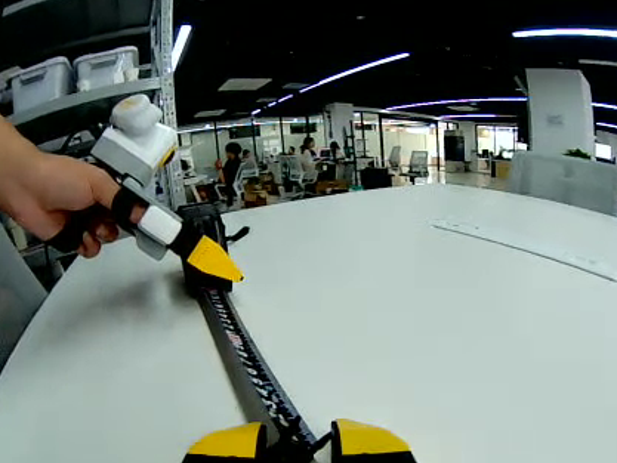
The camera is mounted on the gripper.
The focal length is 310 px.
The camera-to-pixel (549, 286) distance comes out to 23.6 cm.
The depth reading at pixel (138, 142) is 24.6 cm.
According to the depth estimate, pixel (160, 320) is 23.9 cm from the camera.
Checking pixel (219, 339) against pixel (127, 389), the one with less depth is pixel (127, 389).
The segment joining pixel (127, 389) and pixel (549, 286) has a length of 36.1 cm.
